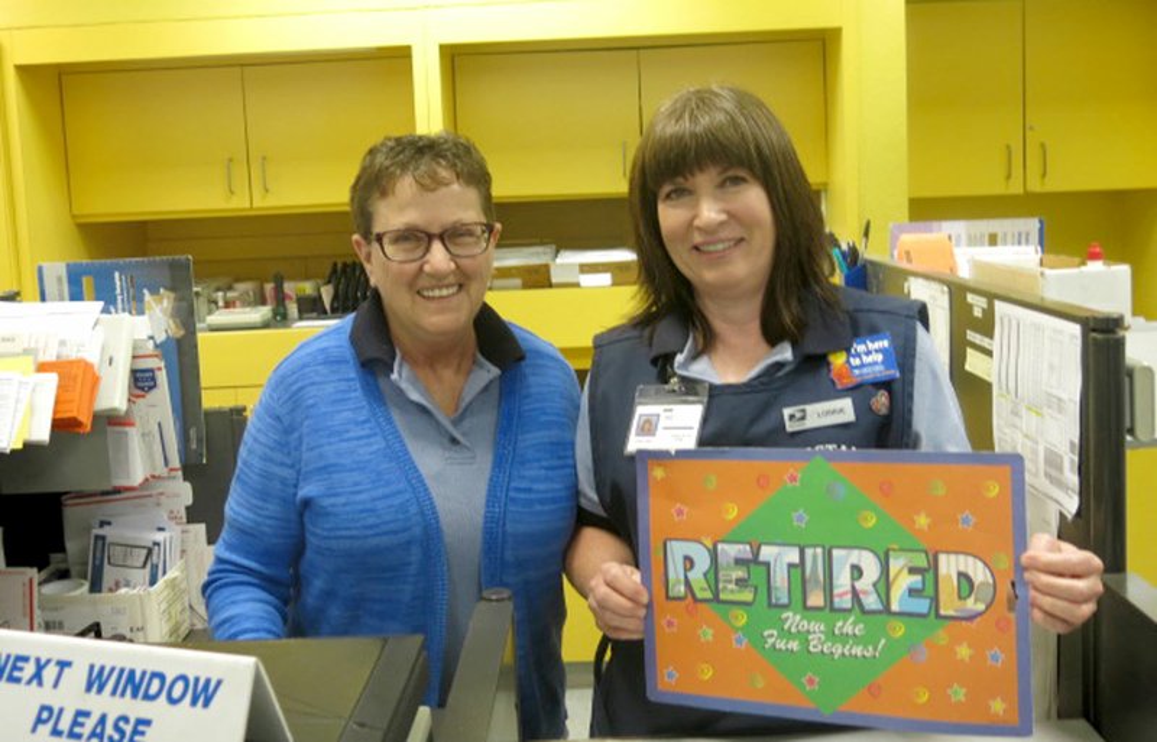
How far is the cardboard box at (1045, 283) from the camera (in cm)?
158.4
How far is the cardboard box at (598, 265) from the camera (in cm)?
343.2
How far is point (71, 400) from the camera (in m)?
1.674
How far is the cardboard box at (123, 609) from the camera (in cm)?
189.9
